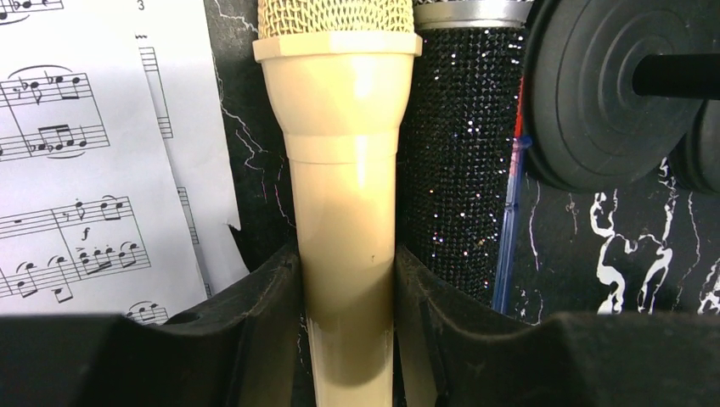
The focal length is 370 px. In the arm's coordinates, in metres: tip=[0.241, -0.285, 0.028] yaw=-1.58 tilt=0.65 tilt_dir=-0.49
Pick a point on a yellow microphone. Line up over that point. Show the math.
Yellow microphone: pixel (336, 48)
Going straight down, the gripper lands at: (347, 250)
Offset right in the picture ~ -0.014 m
Offset up in the picture ~ 0.072 m
Picture right, in the arm's axes = (cos(yaw), sin(yaw)) = (cos(-1.58), sin(-1.58)) = (-0.009, -1.000)
Picture up, in the arm's axes = (-sin(yaw), cos(yaw)) = (1.000, -0.009)
Move = offset right * picture right + offset up * picture up = -0.014 * (-0.009, -1.000) + 0.072 * (1.000, -0.009) = (0.072, 0.013) m
Target = tip + move = (0.241, -0.285) + (0.072, 0.013) = (0.313, -0.272) m
Distance to move = sqrt(0.072**2 + 0.013**2) = 0.073 m
Lined up already (within 0.02 m)? 0.073 >= 0.02, so no
